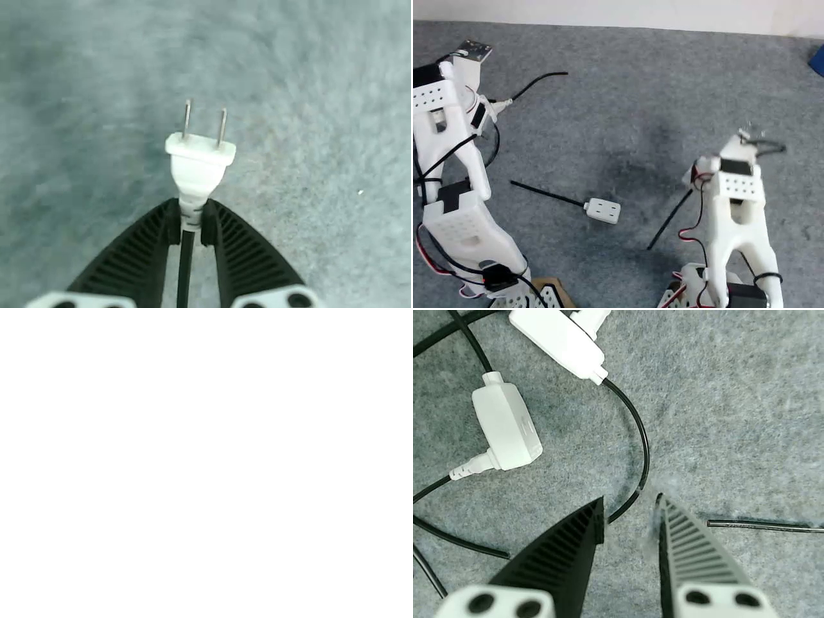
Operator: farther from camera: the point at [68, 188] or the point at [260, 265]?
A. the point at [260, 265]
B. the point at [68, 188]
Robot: B
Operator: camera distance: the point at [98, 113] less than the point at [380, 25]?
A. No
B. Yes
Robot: A
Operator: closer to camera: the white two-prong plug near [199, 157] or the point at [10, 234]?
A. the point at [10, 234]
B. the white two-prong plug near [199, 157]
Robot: B
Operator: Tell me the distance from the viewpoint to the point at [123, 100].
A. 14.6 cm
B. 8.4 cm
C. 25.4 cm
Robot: A
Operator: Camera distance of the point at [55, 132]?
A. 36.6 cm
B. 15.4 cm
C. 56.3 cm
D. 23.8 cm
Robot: B
